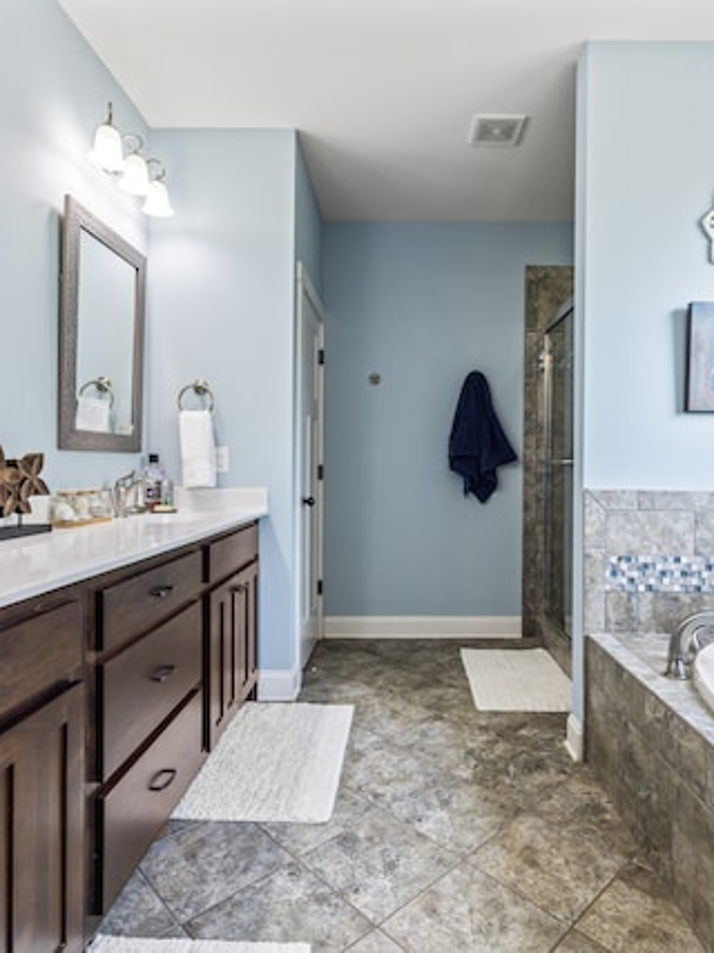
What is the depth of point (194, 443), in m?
2.533
